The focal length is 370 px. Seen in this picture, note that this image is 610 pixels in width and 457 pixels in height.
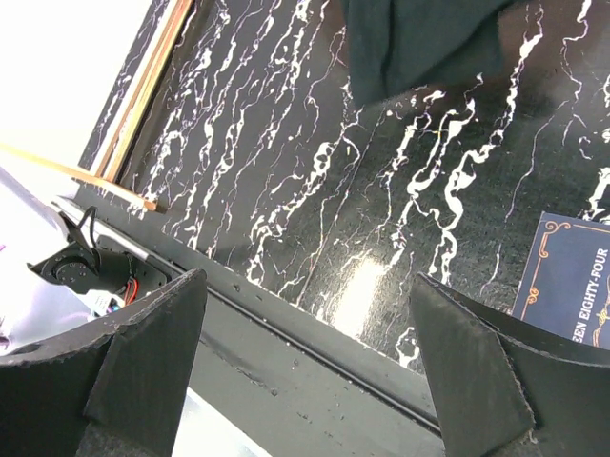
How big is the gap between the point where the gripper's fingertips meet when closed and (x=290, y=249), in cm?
31.9

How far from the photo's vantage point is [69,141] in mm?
736

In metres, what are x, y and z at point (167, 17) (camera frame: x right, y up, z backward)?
(-0.254, 0.387, -0.664)

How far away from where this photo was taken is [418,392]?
36.6cm

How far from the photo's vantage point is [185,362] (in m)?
0.126

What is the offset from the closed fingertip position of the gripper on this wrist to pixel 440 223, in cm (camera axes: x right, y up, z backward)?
(14.0, 2.9, -24.0)

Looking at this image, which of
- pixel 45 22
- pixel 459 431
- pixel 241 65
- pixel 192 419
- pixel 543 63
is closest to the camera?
pixel 459 431

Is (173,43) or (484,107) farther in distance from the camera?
(173,43)

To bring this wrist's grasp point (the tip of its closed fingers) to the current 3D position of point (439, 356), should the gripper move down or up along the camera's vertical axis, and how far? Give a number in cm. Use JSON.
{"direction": "down", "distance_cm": 1.9}

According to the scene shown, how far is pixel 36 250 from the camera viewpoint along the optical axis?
0.452 metres

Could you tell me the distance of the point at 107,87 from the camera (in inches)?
29.68

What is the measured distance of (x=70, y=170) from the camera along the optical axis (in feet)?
1.976

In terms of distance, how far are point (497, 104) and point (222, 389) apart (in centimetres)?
45.6

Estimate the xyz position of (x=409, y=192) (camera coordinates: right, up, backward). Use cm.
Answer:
(11.1, 4.4, -41.2)

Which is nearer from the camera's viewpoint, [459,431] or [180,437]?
[459,431]

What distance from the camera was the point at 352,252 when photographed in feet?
1.404

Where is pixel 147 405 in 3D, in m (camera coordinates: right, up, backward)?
(-0.042, -0.045, -0.097)

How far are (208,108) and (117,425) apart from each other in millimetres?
583

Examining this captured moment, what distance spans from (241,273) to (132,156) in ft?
1.119

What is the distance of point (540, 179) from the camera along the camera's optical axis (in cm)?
35.4

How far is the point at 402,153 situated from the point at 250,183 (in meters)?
0.213

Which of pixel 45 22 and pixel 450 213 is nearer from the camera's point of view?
pixel 450 213

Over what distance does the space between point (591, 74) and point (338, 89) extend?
0.269m

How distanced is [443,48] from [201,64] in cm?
40.8

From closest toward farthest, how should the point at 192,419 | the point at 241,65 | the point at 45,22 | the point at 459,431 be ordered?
the point at 459,431
the point at 192,419
the point at 241,65
the point at 45,22

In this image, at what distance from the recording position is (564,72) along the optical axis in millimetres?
365

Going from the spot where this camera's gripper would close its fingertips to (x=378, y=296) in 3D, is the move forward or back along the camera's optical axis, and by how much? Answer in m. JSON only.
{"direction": "forward", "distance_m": 0.253}
